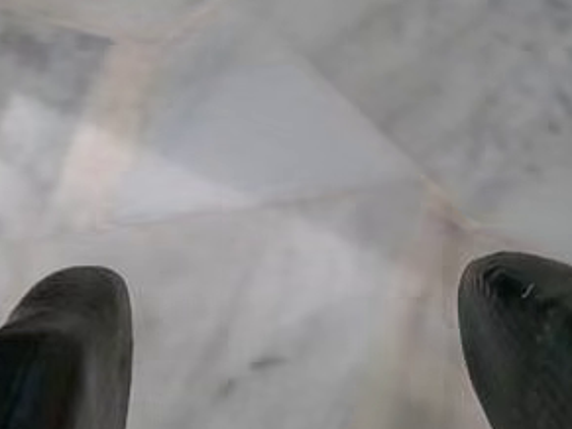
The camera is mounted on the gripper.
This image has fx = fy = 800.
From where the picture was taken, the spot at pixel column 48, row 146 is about 76 centimeters away.
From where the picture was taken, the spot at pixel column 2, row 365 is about 7 centimeters away.
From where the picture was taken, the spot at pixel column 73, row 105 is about 77 centimeters away.
